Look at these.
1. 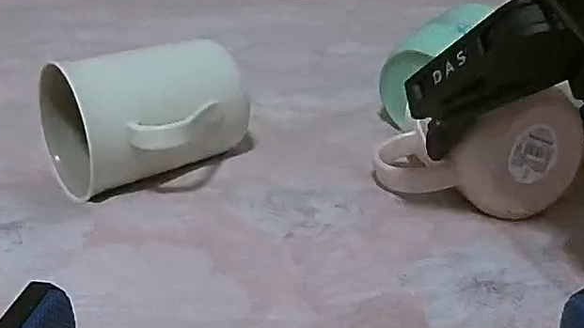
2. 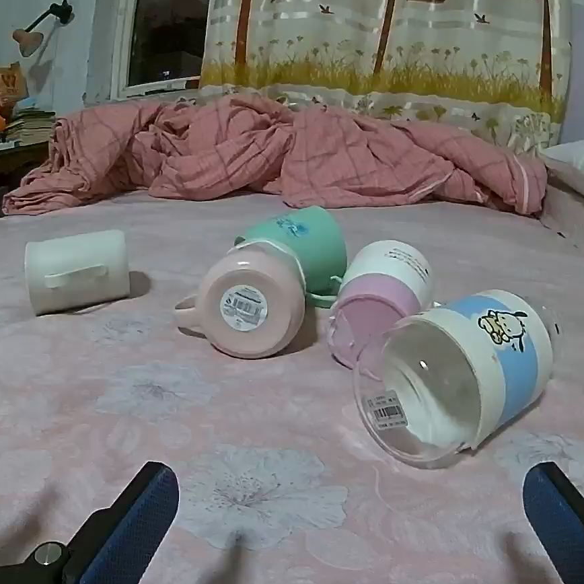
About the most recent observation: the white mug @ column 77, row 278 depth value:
0.33 m.
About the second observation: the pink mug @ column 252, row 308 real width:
0.09 m.
